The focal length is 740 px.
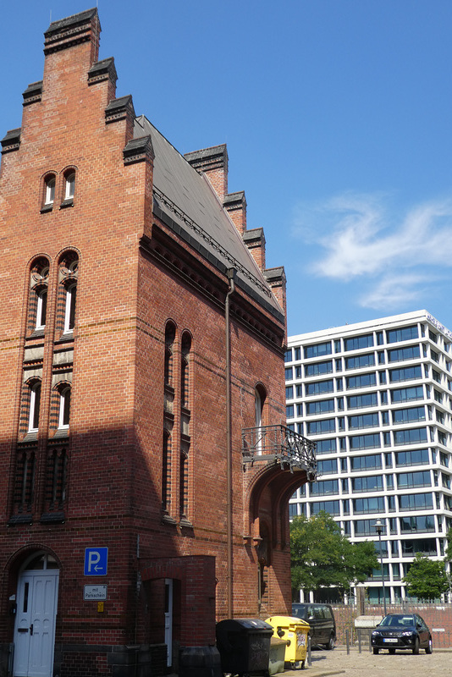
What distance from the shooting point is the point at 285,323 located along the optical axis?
29812 millimetres

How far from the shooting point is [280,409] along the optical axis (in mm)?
28078

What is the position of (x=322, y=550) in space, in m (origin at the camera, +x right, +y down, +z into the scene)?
(8.15, 17.82, 62.00)

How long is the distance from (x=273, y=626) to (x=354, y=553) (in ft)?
155

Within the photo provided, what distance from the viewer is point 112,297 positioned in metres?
19.6

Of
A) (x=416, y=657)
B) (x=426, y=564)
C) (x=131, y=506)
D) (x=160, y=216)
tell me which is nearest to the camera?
(x=131, y=506)

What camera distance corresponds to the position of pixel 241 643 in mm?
17766

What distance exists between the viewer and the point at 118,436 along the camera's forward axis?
18281 mm

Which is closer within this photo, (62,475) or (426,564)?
(62,475)

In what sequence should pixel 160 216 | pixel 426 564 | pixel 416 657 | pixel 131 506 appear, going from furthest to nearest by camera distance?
pixel 426 564 → pixel 416 657 → pixel 160 216 → pixel 131 506

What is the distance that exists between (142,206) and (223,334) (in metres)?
6.06

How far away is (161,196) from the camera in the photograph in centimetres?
2259

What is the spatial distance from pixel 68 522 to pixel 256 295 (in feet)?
38.6

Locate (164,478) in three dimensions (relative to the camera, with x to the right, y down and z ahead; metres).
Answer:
(-1.67, 3.82, 20.09)

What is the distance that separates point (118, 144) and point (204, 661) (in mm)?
13775

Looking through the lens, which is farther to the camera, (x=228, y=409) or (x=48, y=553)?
(x=228, y=409)

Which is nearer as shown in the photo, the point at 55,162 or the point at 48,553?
the point at 48,553

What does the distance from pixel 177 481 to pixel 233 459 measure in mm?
3834

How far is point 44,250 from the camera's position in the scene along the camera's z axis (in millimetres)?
21156

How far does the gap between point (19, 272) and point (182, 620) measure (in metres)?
10.7

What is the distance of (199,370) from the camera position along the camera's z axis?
2253 cm

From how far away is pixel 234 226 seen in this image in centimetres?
3184

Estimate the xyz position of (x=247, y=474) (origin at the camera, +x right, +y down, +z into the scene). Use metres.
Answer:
(0.70, 4.44, 24.09)
